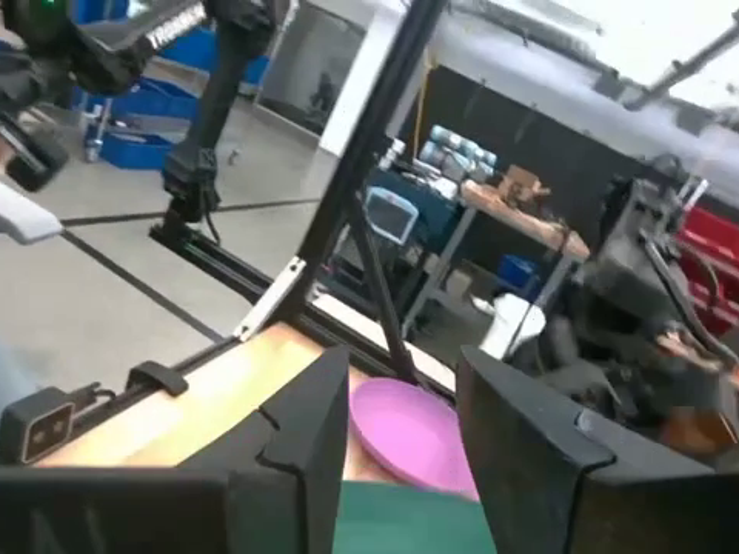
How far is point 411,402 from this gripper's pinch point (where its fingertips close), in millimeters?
573

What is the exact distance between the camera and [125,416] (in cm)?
44.7

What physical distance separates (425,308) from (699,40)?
2.179m

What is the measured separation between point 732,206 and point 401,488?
379.5cm

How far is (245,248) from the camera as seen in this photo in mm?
2811

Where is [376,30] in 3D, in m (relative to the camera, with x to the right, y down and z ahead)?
(0.058, -2.272, 4.552)

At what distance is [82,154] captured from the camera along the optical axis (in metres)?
2.977

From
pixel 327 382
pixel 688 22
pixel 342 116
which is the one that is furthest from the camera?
pixel 342 116

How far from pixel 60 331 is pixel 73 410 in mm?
1508

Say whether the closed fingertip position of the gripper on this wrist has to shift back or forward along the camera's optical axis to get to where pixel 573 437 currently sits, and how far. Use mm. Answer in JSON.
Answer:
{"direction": "back", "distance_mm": 44}

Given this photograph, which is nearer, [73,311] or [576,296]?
[576,296]

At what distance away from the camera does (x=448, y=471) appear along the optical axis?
581 mm

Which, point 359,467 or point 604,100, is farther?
point 604,100

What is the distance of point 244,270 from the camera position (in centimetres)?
77.9

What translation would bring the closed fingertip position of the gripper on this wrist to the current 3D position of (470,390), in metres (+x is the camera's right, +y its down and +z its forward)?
(0.012, 0.003, -0.016)

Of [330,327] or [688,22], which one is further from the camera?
[688,22]

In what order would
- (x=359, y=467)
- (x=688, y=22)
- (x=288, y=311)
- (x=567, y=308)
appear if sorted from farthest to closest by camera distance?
(x=688, y=22), (x=288, y=311), (x=359, y=467), (x=567, y=308)

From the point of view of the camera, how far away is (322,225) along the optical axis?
678mm

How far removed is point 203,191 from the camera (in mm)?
738

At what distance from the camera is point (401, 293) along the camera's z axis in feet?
8.975

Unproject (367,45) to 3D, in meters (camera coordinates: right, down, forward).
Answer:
(-0.027, -2.166, 4.628)

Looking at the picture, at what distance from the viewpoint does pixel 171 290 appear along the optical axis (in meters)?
2.189

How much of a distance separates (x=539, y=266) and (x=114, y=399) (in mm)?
2734

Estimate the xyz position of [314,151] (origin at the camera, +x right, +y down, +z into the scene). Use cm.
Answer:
(-58.3, -132.3, 522.2)

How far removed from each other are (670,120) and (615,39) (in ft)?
2.498

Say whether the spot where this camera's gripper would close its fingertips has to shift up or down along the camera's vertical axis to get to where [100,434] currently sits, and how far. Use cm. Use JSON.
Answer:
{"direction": "down", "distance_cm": 11.7}

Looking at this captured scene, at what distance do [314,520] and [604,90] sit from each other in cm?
445.5
